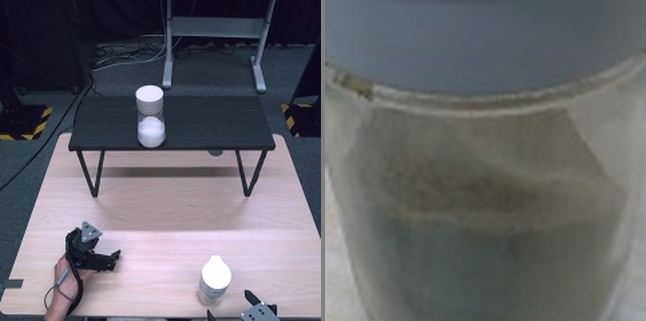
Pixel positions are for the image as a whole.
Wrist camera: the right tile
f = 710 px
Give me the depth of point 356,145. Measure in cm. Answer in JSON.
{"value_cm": 9.1}
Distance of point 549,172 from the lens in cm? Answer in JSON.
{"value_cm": 9.0}
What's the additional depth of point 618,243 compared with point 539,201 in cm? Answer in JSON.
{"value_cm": 2.1}
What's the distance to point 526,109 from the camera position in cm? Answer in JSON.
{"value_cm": 8.0}
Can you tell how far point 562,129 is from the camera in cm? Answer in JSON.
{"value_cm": 8.4}
